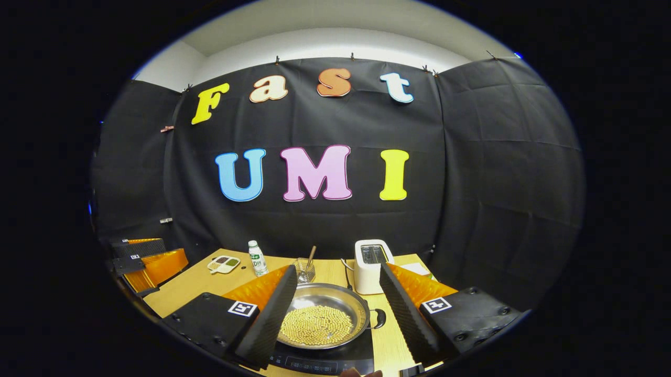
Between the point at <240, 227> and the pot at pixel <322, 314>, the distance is 789 mm.
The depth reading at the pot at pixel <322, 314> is 345 mm.
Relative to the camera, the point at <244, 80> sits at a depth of 802 mm.
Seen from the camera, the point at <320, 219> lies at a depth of 945 mm.
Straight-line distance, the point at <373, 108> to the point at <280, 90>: 606 mm.
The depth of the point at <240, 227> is 895 mm.
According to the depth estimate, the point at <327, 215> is 943 mm from the camera.
